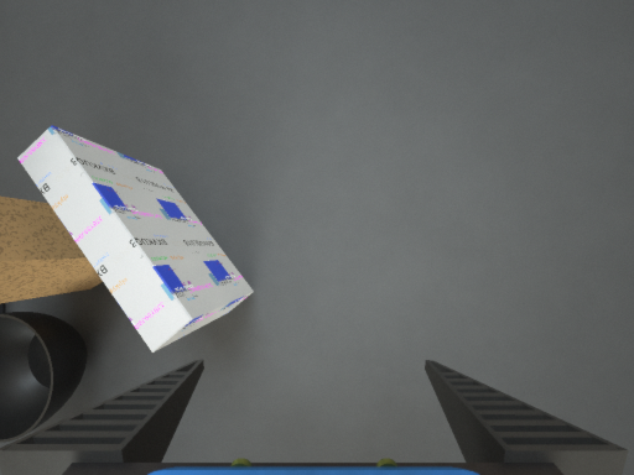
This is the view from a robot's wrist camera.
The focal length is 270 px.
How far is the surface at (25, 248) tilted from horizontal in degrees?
90°.
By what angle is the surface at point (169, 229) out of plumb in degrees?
0°.
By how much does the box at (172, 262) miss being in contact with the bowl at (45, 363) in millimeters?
109 mm.
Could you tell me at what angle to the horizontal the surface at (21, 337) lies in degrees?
52°.
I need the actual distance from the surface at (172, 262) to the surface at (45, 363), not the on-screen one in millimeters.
218 mm.
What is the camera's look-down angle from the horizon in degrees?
83°.
